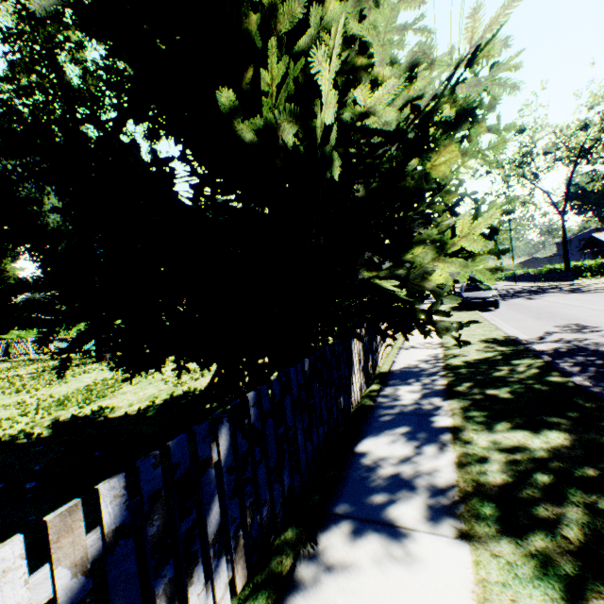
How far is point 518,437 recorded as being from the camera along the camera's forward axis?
11.6 feet

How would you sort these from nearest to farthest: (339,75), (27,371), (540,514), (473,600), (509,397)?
(473,600) → (540,514) → (339,75) → (509,397) → (27,371)

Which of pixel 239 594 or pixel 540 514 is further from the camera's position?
pixel 540 514

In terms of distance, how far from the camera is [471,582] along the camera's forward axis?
6.31ft

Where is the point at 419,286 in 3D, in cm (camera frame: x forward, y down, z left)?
(344, -18, -134)

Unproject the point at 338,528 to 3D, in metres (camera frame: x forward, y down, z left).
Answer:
(2.48, 1.87, -0.30)

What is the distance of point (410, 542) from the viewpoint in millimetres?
2277

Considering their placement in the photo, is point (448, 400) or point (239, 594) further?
point (448, 400)

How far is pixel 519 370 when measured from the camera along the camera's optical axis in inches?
233

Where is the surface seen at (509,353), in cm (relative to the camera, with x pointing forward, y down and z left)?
(725, 123, -497)

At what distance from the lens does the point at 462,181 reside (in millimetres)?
5164

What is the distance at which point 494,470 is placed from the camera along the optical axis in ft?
9.79

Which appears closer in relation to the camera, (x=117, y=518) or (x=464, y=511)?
(x=117, y=518)

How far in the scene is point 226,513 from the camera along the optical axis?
205 cm

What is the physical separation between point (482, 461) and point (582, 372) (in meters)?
4.34

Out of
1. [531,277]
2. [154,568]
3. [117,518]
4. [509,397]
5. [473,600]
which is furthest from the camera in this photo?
[531,277]

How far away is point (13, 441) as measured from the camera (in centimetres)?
557

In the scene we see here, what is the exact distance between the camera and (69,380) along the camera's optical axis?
10609 millimetres

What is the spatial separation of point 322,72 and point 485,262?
2.24m

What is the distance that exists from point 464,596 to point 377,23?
175 inches

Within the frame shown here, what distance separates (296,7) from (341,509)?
4.74 m

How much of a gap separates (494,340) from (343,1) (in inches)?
343

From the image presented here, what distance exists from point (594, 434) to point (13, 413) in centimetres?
1116
